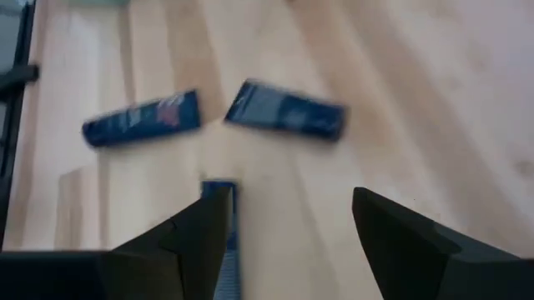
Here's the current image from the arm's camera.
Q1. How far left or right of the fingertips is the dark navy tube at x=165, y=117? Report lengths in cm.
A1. Should be 10.3 centimetres left.

